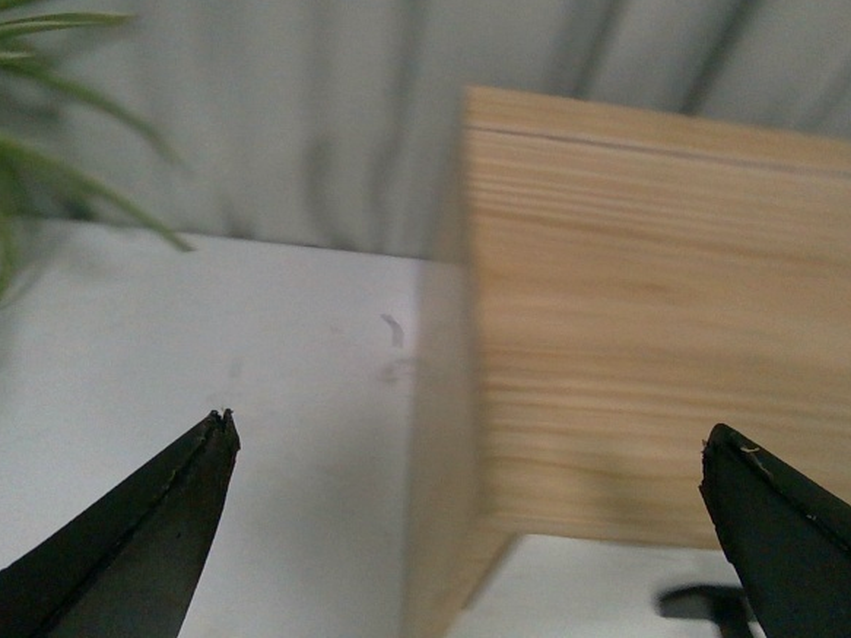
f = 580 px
> What is the lateral distance, with direction, from the gripper tips to the potted spider plant at (5, 54)? (in centimeters) No need to be exact.
27cm left
> Which vertical adjustment, up or down in the camera picture, aims the jaws straight at the potted spider plant at (5, 54)?
Up
> Compute the distance along the gripper's forward axis from the finger tips to the potted spider plant at (5, 54). (in centimeters) No need to be exact.
32cm
